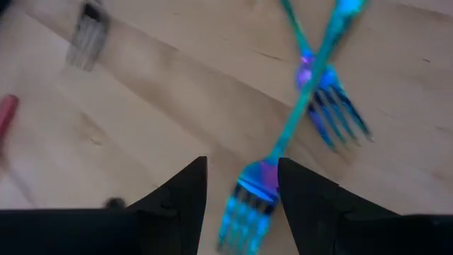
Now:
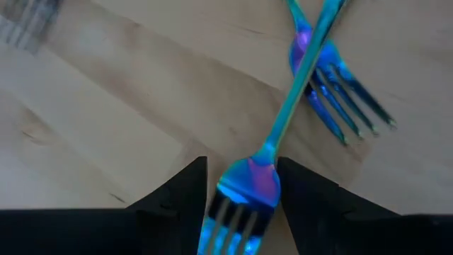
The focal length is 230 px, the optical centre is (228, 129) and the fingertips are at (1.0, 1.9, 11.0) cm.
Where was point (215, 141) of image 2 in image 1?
[235, 145]
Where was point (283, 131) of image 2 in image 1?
[290, 138]
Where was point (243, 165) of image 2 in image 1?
[258, 165]
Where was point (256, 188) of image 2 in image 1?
[267, 184]
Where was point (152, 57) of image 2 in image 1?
[186, 77]
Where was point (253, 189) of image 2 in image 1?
[264, 184]
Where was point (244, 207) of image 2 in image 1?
[258, 197]
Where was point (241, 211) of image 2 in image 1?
[254, 198]
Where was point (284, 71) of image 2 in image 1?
[291, 90]
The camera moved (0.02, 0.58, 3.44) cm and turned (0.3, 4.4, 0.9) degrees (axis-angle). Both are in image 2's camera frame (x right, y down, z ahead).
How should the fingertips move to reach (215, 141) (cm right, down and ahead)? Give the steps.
Match in image 1: (235, 145)
Lens distortion: small
Corrected for the turn = (235, 145) rotated by (-0.3, -4.4, -0.9) degrees = (218, 146)
Shift in y = 146 - 141 = 5 px, too small to triangulate
Depth ≈ 12.3 cm
Right of the camera = (x - centre x) * depth / focal length = (215 - 228) * 12.3 / 230 = -0.7 cm
Down from the camera = (y - centre y) * depth / focal length = (141 - 129) * 12.3 / 230 = 0.6 cm
From the fingertips = (right, down, depth) - fingertips = (-0.7, 0.6, 12.3) - (1.0, 1.9, 11.0) = (-1.7, -1.3, 1.3) cm
Would closing now pinch that exact spot? no
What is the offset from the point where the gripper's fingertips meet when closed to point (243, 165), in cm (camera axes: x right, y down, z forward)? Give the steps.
Match in image 1: (258, 165)
Lens distortion: small
Corrected for the turn = (258, 165) rotated by (-0.3, -4.4, -0.9) degrees = (241, 166)
Shift in x = 241 - 243 = -2 px, too small to triangulate
Depth ≈ 9.8 cm
Right of the camera = (x - centre x) * depth / focal length = (243 - 228) * 9.8 / 230 = 0.6 cm
Down from the camera = (y - centre y) * depth / focal length = (165 - 129) * 9.8 / 230 = 1.5 cm
From the fingertips = (right, down, depth) - fingertips = (0.6, 1.5, 9.8) - (1.0, 1.9, 11.0) = (-0.4, -0.4, -1.2) cm
Would closing now pinch that exact spot? yes
